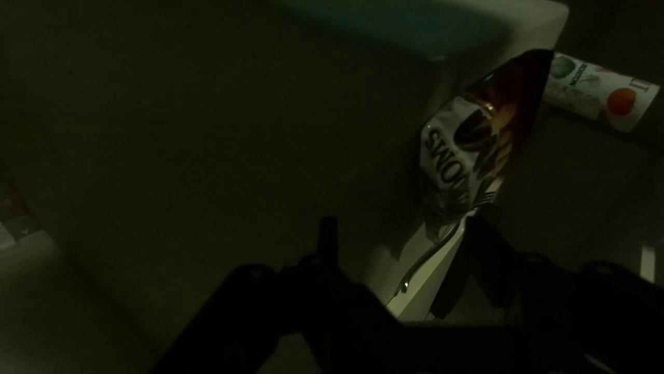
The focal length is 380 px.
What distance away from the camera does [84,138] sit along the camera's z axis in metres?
0.429

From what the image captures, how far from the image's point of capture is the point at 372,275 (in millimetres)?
242

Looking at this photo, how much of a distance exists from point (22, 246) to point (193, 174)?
727 millimetres

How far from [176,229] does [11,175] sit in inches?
24.43

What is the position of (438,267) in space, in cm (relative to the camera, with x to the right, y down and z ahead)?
(10.7, 8.0, 39.4)

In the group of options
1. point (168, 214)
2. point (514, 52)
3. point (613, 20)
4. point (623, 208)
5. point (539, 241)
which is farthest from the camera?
point (539, 241)

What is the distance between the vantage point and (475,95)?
0.165 m

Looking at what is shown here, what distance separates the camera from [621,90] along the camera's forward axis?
0.994ft

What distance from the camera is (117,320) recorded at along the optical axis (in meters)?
0.714

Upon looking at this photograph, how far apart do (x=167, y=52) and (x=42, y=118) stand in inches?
13.48

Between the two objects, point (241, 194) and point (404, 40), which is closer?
point (404, 40)

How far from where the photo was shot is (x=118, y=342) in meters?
0.684

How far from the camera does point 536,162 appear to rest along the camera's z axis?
770mm

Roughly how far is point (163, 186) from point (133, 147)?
46 millimetres

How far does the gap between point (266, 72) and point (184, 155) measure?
0.428 feet

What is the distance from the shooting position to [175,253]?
41.2 centimetres

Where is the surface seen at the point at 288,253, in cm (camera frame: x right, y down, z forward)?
(-3.4, 4.6, 27.5)

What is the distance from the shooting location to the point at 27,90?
47.4 cm

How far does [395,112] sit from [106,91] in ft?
0.954

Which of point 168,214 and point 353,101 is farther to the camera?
point 168,214

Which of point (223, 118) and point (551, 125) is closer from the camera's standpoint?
point (223, 118)

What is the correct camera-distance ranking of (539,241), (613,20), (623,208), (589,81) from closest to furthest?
1. (589,81)
2. (613,20)
3. (623,208)
4. (539,241)

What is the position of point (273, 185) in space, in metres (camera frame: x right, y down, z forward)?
(-0.041, -0.003, 0.253)
